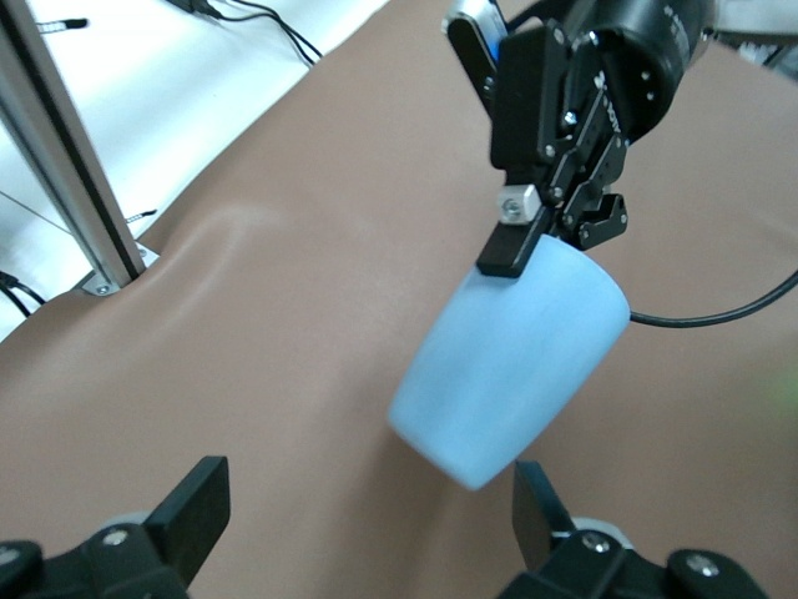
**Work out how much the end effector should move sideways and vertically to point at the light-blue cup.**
Right: 0.055 meters / up: 0.041 meters.

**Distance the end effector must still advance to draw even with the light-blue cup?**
0.039 meters.

